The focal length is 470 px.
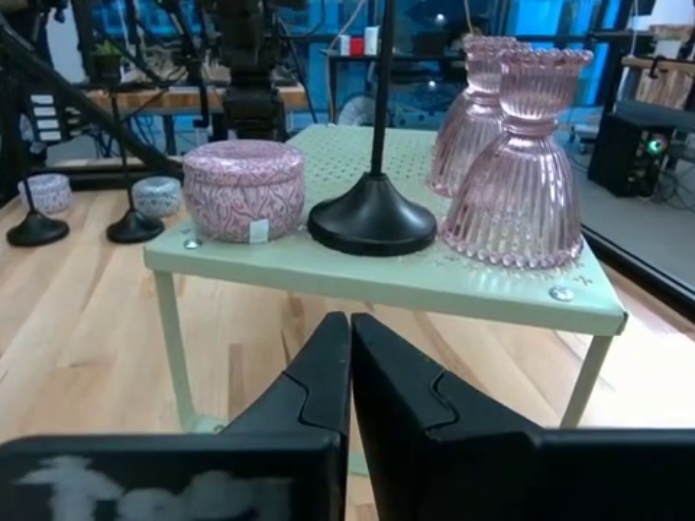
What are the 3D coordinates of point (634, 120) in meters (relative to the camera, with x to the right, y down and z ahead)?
(1.830, -0.893, 3.134)

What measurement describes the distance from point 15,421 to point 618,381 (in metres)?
0.42

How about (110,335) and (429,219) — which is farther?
(110,335)

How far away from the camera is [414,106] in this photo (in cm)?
478.3

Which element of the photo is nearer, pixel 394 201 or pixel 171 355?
pixel 394 201

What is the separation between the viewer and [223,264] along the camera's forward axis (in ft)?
0.72

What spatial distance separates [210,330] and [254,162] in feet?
0.72

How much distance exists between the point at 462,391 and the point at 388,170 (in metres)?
0.30

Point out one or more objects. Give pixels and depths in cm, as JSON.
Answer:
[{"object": "stand", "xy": [272, 262], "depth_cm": 21.8}]

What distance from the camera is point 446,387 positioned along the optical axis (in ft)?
0.24

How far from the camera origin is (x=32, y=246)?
51.9 centimetres

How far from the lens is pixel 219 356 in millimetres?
367

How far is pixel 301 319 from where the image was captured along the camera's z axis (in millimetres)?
418

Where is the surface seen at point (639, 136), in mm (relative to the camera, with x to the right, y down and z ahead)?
(1817, -773, 3067)

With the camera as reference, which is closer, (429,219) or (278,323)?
(429,219)

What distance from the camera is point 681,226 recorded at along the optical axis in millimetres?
2837

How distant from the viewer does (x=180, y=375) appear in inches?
10.74

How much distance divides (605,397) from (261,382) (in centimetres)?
24.6
